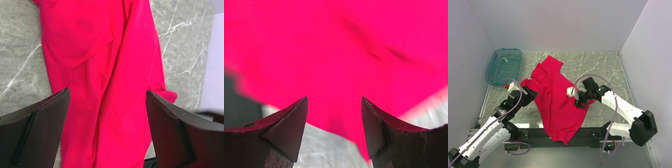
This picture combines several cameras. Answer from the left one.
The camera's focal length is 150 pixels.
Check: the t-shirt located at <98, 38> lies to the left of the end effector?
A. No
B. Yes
B
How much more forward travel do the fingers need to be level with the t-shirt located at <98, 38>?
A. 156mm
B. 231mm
A
